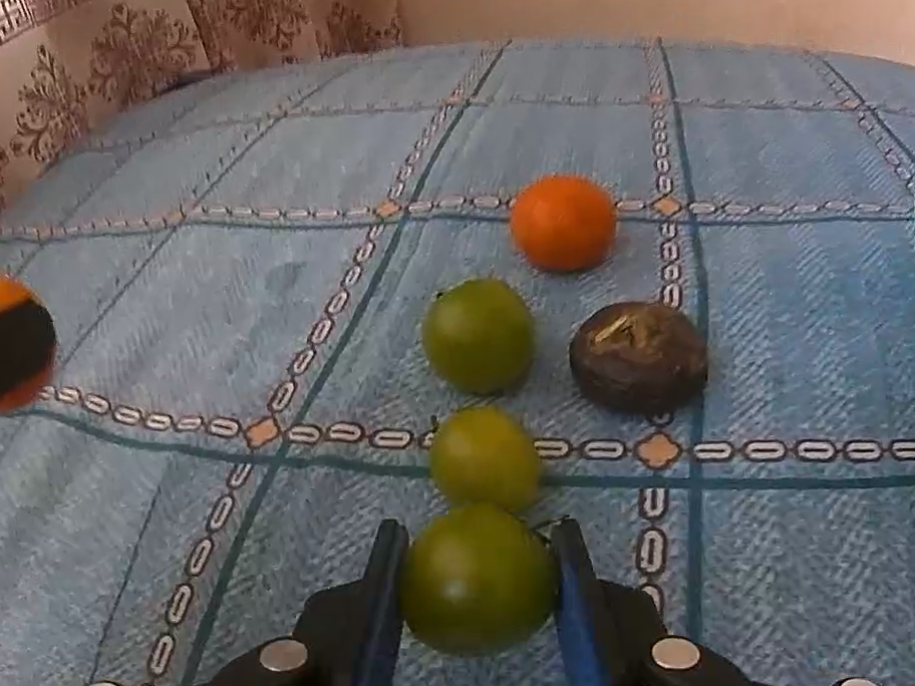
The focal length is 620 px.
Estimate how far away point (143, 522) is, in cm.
17.8
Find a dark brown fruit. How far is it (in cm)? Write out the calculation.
Position in the image: (639, 356)
Opposite edges: (569, 359), (706, 359)
Size in pixels = 706 - 569 = 137 px
Actual size ≈ 4.1 cm
Distance = focal length · actual size / size in pixels = 620 · 4.1 / 137 = 18.6 cm
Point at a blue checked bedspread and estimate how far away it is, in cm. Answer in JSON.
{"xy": [833, 150], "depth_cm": 26.5}
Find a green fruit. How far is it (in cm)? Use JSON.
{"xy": [479, 579], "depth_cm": 10.1}
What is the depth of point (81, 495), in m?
0.187
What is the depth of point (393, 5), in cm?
98.8
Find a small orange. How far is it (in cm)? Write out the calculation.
Position in the image: (564, 223)
Opposite edges: (509, 224), (617, 224)
Size in pixels = 617 - 509 = 108 px
Actual size ≈ 4.0 cm
Distance = focal length · actual size / size in pixels = 620 · 4.0 / 108 = 23.0 cm
